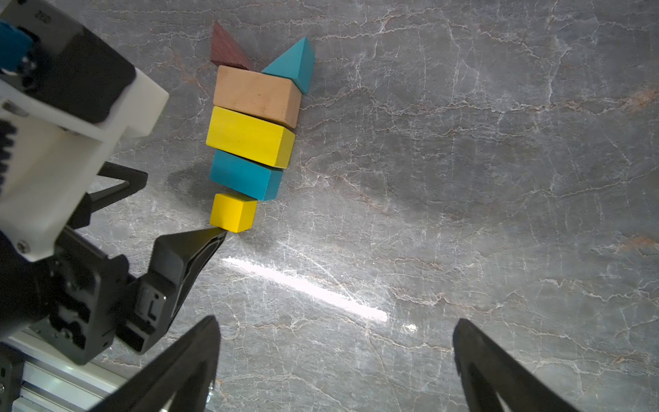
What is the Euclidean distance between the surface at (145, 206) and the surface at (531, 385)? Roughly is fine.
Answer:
About 12 inches.
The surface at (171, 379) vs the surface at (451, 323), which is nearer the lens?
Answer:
The surface at (171, 379) is closest.
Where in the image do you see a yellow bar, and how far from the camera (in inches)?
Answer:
(250, 137), 7 inches
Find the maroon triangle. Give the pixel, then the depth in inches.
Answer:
(229, 48), 7 inches
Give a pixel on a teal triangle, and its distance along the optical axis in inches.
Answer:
(294, 64), 7 inches
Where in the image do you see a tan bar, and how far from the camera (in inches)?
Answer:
(257, 94), 7 inches
